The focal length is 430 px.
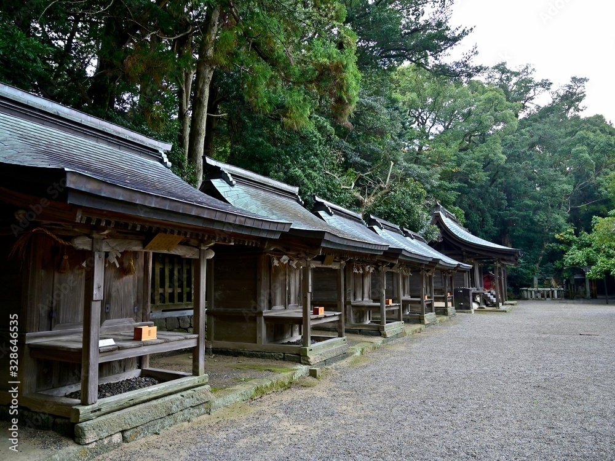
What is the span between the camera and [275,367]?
7.10m

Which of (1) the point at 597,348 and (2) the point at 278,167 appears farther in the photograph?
(2) the point at 278,167

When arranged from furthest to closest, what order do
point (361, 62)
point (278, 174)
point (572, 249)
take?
point (572, 249)
point (361, 62)
point (278, 174)

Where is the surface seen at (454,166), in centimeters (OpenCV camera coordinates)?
(1109, -484, 3206)

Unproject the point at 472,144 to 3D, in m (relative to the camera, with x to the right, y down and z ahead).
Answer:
(14.26, -7.41, 36.78)

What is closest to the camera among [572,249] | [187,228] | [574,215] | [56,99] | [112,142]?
[187,228]

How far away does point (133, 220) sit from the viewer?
4332mm

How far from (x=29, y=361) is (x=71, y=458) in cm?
135

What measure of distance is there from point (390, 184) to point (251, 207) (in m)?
14.5

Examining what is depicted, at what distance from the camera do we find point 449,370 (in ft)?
25.3

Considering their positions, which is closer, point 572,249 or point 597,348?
point 597,348

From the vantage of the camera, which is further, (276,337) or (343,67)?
(343,67)

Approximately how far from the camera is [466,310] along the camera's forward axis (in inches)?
840

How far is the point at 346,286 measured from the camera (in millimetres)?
12055

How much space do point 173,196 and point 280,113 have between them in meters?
10.9

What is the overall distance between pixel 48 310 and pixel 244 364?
11.6ft

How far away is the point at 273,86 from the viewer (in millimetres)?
13117

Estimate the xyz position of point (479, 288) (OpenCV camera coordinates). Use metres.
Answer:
(9.88, 3.34, 24.47)

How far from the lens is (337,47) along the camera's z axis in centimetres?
1451

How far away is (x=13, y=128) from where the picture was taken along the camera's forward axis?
4602 mm

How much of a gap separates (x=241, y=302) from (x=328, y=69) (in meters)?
7.85

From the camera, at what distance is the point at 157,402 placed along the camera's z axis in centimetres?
456

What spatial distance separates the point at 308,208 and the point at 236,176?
7.35 m
